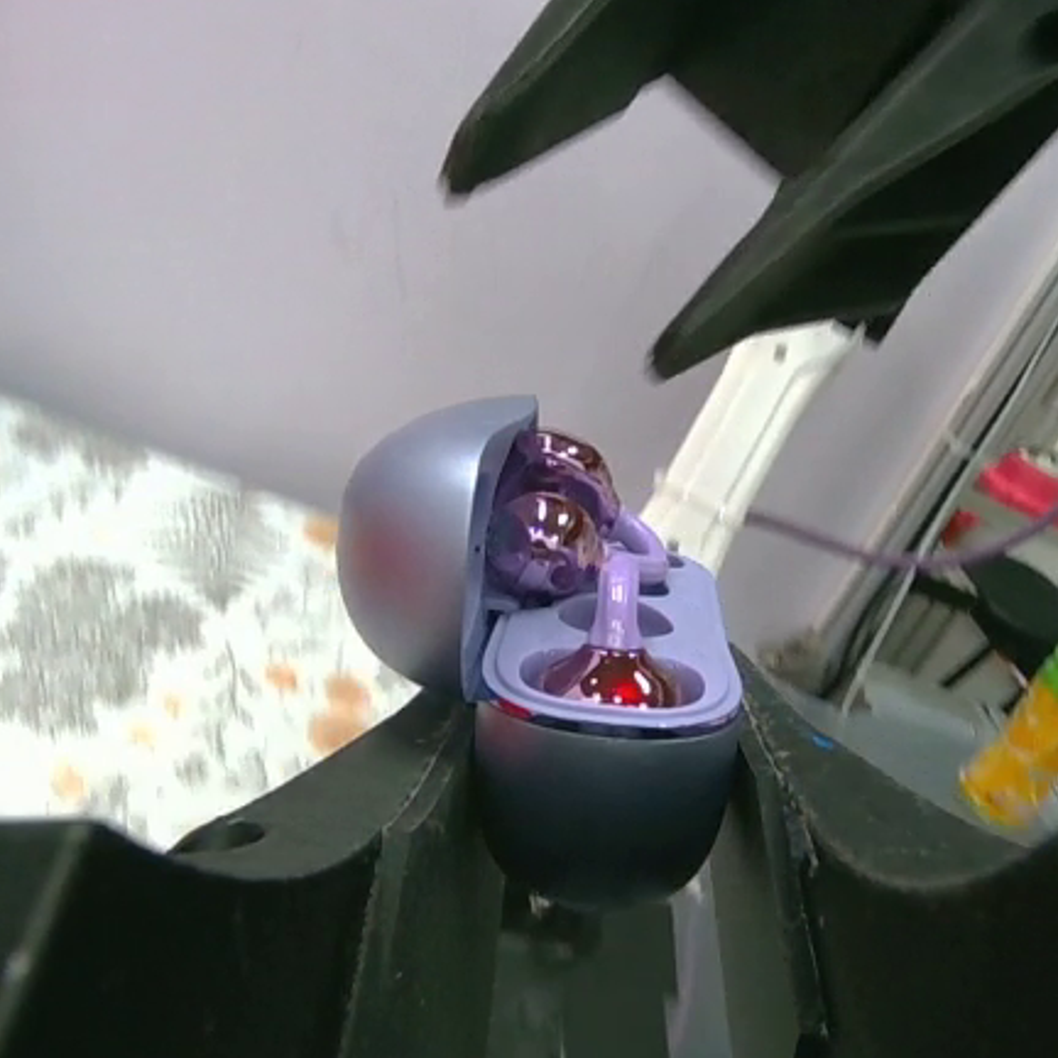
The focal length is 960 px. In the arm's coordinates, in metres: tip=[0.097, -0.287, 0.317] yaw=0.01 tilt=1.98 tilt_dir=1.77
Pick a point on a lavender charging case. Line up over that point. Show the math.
Lavender charging case: at (601, 799)
Spot straight below the gripper: below the image
Gap right in the image ≈ -0.009 m
Gap up in the image ≈ -0.059 m (as if seen from straight overhead; perspective puts the point's pixel above the landing spot)
Image right, in the arm's axes = (cos(yaw), sin(yaw)) = (cos(0.01), sin(0.01)) = (1.000, 0.010)
Image up, in the arm's axes = (-sin(yaw), cos(yaw)) = (-0.010, 1.000)
Move = gap right × image right + gap up × image up = -0.009 × (1.000, 0.010) + (-0.059) × (-0.010, 1.000) = (-0.008, -0.059) m
Target = tip + move = (0.097, -0.287) + (-0.008, -0.059) = (0.089, -0.346) m
Length of the move = √((-0.008)² + (-0.059)²) = 0.060 m
Lined up to begin with (within 0.02 m)? 0.060 ≥ 0.02, so no
